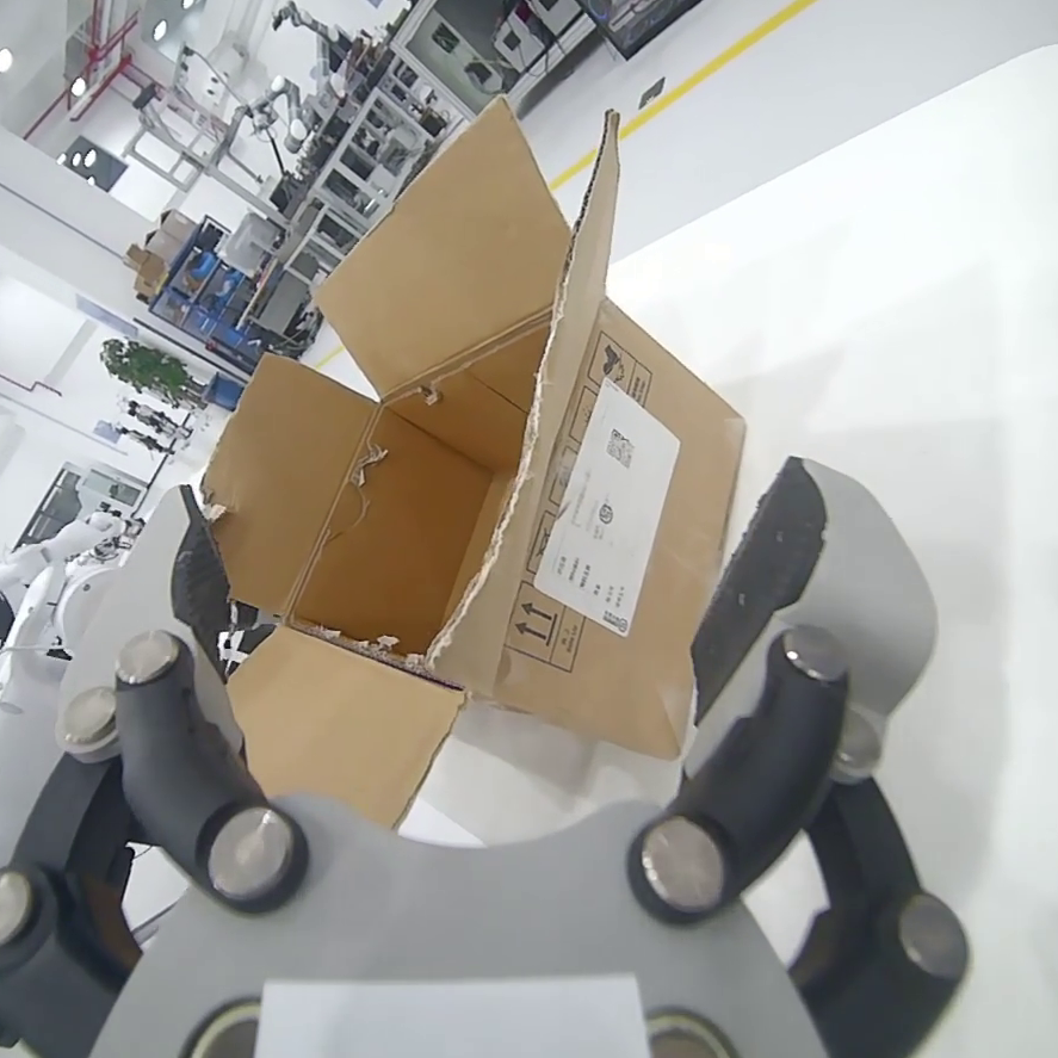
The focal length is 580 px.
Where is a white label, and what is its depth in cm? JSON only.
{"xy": [600, 543], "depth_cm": 30.8}
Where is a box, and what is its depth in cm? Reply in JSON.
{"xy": [409, 543], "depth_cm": 57.7}
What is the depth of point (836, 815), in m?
0.076
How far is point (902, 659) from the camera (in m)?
0.076
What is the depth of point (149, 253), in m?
5.237
